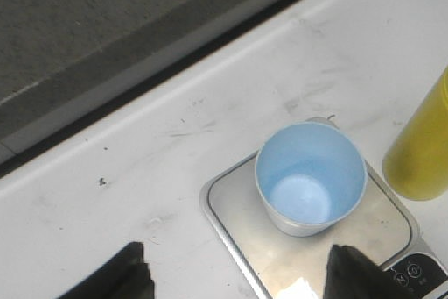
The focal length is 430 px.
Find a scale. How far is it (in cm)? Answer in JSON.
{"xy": [283, 266], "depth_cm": 35.1}
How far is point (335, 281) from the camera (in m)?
0.110
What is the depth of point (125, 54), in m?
0.384
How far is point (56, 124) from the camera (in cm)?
42.4
